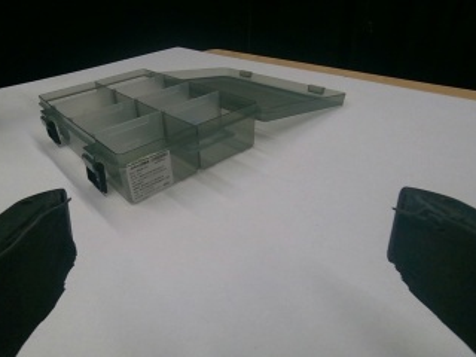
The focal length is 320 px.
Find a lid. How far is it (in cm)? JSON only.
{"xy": [261, 88], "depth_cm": 41.7}
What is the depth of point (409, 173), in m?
0.241
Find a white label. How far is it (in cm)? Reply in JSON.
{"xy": [149, 171], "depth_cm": 22.8}
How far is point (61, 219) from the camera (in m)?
0.079
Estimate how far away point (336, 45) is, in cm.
130.0
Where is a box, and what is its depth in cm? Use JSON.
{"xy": [150, 124], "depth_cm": 26.9}
